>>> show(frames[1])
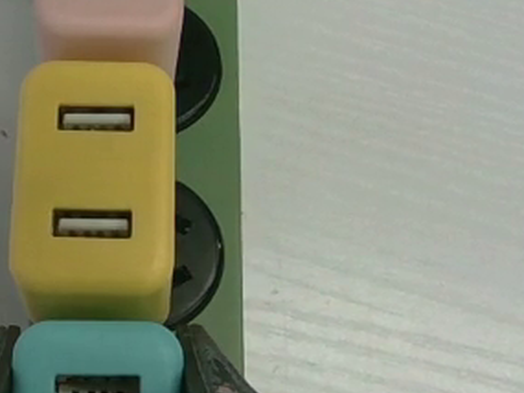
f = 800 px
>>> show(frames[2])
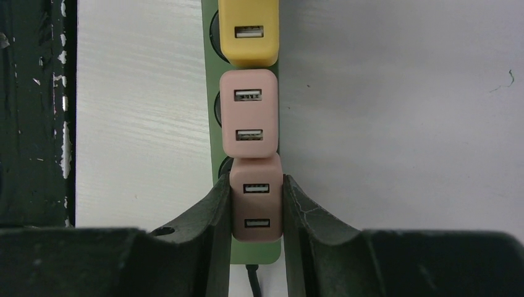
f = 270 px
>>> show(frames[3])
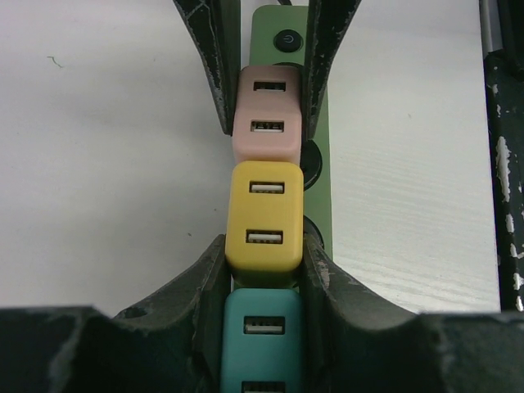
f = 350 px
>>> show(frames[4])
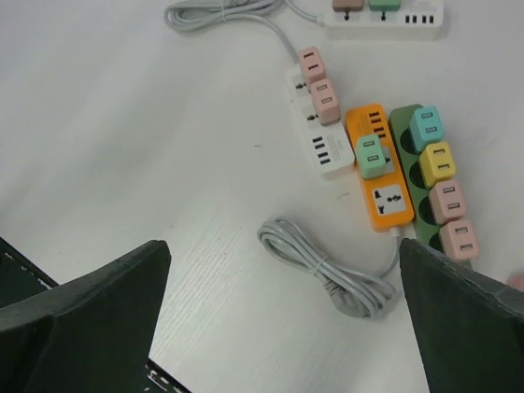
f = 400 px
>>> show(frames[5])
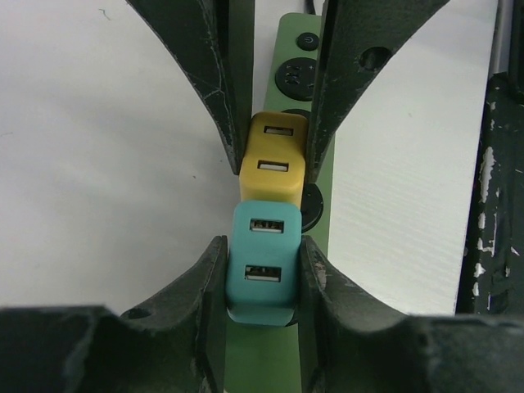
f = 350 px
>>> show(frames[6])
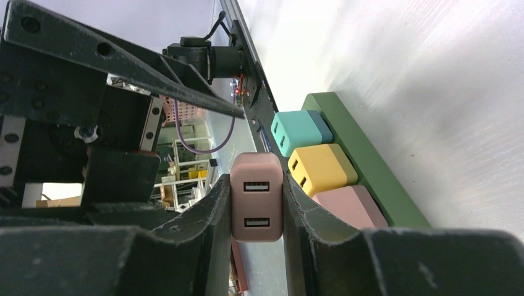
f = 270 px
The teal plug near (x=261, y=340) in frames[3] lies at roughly four inches from the camera.
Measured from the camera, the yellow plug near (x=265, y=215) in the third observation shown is five inches away.
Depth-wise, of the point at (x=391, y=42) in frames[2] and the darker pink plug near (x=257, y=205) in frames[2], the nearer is the darker pink plug near (x=257, y=205) in frames[2].
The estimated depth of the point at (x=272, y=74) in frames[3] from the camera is five inches.
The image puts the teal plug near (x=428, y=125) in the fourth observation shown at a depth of seventeen inches.
